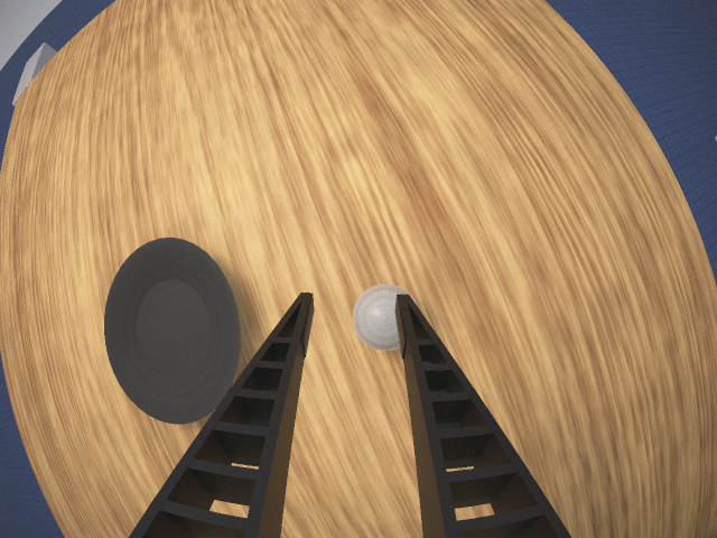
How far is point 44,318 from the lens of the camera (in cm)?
28.0

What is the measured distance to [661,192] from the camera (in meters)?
0.209

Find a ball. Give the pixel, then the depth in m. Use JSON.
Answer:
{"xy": [378, 316], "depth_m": 0.188}

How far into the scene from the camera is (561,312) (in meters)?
0.212

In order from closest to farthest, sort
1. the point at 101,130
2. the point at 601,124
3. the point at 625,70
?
the point at 601,124
the point at 101,130
the point at 625,70

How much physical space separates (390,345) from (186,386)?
0.175 metres

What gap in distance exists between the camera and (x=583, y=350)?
8.09 inches

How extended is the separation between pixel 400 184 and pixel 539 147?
0.406ft

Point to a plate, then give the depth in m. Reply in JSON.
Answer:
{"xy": [173, 331], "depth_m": 0.245}

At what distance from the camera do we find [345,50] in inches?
10.47

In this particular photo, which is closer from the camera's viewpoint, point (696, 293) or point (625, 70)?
point (696, 293)

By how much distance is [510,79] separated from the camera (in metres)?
0.242

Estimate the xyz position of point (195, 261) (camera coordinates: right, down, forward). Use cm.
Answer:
(-12.9, -0.6, 23.9)

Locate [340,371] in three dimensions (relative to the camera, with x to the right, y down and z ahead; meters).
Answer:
(-0.013, 0.074, 0.228)

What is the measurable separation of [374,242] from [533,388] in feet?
0.530

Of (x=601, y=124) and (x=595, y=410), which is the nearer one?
(x=595, y=410)

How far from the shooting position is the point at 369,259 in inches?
9.30

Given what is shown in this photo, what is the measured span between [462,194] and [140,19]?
1.833 feet

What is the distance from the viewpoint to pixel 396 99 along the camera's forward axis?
0.826 feet
